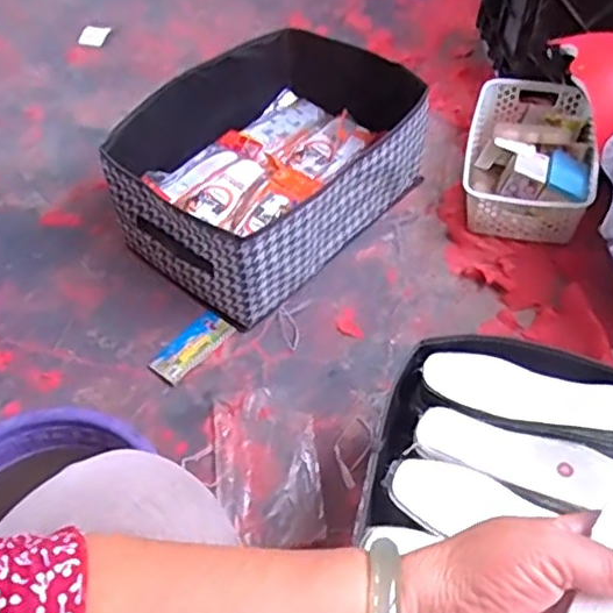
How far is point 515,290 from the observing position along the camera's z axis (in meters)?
1.047

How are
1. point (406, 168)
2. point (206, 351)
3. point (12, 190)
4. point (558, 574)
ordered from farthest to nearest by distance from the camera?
1. point (12, 190)
2. point (406, 168)
3. point (206, 351)
4. point (558, 574)

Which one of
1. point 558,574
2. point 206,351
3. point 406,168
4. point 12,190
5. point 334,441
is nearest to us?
point 558,574

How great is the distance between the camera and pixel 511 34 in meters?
1.236

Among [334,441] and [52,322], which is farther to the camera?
[52,322]

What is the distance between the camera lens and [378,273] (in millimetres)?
1074

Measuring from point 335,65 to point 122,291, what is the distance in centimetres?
52.3

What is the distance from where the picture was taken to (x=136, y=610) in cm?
28.6

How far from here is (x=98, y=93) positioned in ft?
4.647

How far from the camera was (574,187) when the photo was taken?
105.9 cm

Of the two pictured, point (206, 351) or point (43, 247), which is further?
point (43, 247)

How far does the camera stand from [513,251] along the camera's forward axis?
1.090 meters

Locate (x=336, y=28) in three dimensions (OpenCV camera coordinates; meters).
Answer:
(0.065, -0.593, 1.521)

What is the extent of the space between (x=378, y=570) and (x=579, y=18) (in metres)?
1.134

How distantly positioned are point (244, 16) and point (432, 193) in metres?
0.642

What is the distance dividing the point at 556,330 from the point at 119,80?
992 millimetres

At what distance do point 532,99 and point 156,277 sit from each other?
28.17 inches

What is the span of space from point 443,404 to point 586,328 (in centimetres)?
35.1

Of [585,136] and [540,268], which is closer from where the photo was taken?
[540,268]

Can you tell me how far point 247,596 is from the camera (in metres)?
0.293

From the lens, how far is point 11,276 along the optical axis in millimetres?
1110

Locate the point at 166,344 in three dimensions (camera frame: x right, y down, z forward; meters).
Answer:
(-0.199, 0.055, 1.006)

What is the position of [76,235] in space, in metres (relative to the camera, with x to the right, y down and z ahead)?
(-0.371, -0.114, 1.147)
